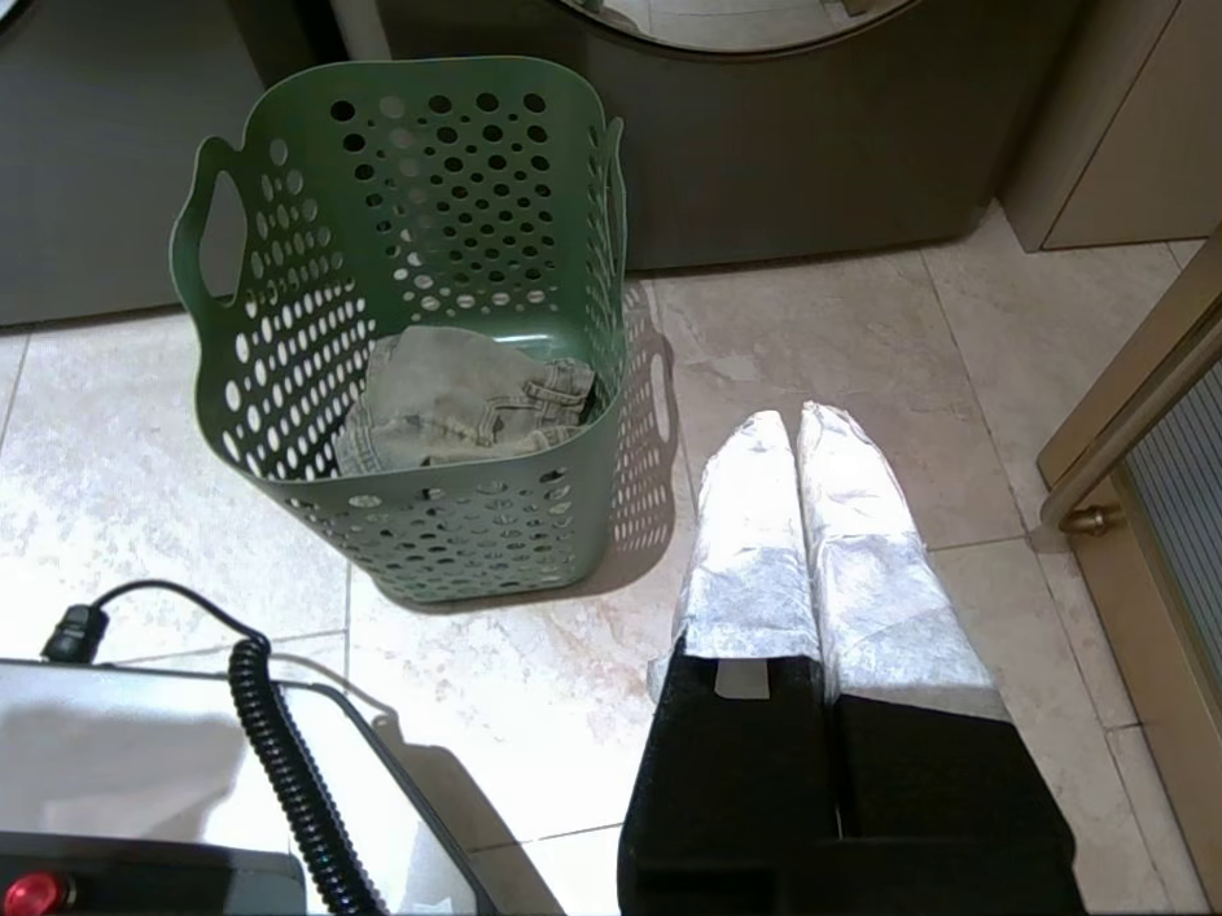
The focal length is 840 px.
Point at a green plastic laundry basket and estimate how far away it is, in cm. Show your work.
Location: (424, 172)
Endpoints: (391, 62), (412, 601)
Size in the image = sqrt((412 - 391)^2 + (601 - 62)^2) = 539 px
True size ≈ 44.9 cm
Distance from the camera = focal length * true size / size in the image = 840 * 44.9 / 539 = 70.0 cm
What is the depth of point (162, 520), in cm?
78.0
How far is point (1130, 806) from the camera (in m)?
0.716
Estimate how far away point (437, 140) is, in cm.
74.5
